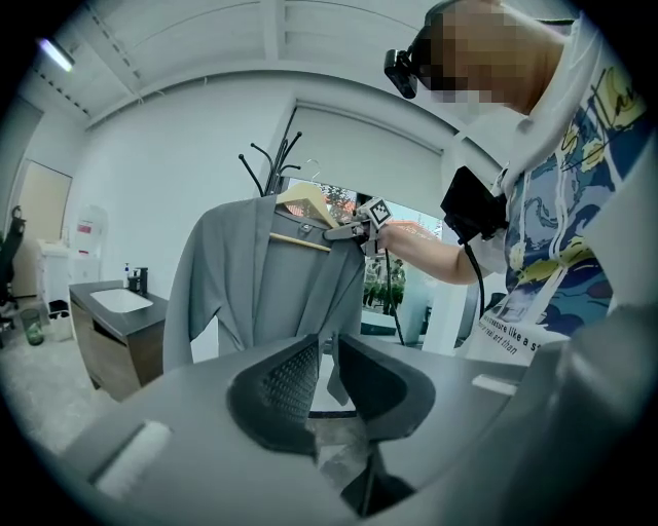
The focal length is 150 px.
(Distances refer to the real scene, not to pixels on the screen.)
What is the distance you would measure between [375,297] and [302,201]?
1236 mm

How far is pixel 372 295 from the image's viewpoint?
139.7cm

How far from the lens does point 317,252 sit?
0.415m

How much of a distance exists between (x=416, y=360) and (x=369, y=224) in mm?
376

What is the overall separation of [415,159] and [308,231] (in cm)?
145.2

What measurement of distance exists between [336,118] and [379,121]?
0.402 m

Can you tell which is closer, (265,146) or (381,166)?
(265,146)

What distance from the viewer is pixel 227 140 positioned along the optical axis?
0.795 meters

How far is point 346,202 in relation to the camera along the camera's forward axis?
118.6 cm

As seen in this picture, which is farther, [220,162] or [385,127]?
[385,127]

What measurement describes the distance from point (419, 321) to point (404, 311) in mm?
251

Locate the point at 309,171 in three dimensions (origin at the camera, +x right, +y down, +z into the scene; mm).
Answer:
(-145, -668, 1041)

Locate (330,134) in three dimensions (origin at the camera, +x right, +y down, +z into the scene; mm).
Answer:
(7, -1049, 1060)

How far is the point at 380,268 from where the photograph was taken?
1.393 meters

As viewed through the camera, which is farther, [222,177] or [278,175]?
[222,177]

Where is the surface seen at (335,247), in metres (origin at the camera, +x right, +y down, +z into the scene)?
(0.017, -0.041, 0.427)

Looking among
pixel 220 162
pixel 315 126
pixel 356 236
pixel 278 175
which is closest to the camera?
pixel 356 236

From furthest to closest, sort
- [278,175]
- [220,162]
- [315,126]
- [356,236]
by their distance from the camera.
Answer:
[315,126]
[220,162]
[278,175]
[356,236]

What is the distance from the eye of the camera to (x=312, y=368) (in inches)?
3.70

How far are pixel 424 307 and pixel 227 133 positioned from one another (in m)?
2.346

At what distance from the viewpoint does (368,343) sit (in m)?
0.088

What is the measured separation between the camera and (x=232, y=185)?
0.811 m

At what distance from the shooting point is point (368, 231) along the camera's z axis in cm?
40.9
